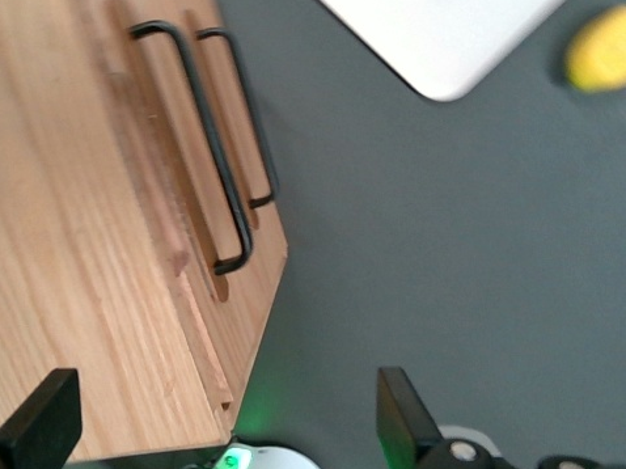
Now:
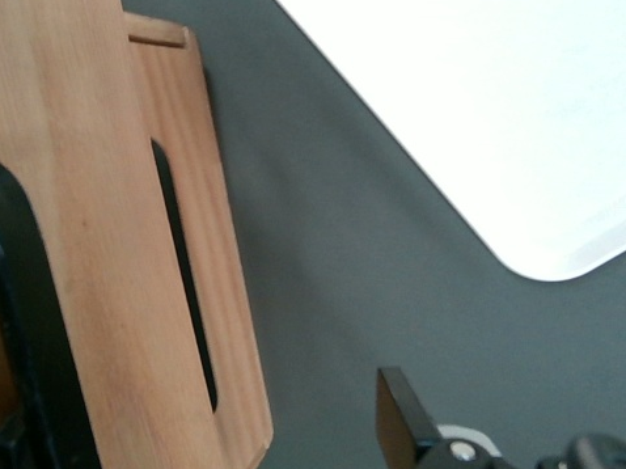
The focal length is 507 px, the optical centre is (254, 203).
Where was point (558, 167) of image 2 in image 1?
[445, 38]
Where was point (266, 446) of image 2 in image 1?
[285, 257]
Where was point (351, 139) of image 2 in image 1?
[322, 37]
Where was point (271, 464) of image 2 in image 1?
[286, 274]
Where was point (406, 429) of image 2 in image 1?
on the gripper
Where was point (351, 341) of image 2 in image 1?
[334, 172]
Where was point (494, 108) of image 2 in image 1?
[407, 7]
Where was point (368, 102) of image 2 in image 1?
[332, 11]
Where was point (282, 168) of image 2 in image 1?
[277, 62]
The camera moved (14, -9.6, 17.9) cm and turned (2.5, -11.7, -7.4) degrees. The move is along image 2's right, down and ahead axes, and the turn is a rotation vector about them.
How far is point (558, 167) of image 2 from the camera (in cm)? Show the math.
Match in image 1: (445, 38)
Lens distortion: small
Corrected for the turn = (445, 38) rotated by (-2.5, 11.7, 7.4) degrees = (593, 81)
Parallax in y = 81 - 167 = -86 px
Pixels from centre = 81 - 203 = -122 px
Depth = (focal length · move down - pixels from centre · move ahead) / parallax = (507 · (-9.6) - (-122) · 17.9) / (-86) = (-4867.2 - (-2183.8)) / (-86) = -2683.4 / (-86) = 31.2 cm
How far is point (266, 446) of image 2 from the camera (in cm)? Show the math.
Match in image 1: (285, 257)
Lens distortion: small
Corrected for the turn = (285, 257) rotated by (-2.5, 11.7, 7.4) degrees = (383, 292)
Parallax in y = 292 - 446 = -154 px
Pixels from centre = 292 - 203 = 89 px
Depth = (focal length · move down - pixels from centre · move ahead) / parallax = (507 · (-9.6) - 89 · 17.9) / (-154) = (-4867.2 - 1593.1) / (-154) = -6460.3 / (-154) = 42.0 cm
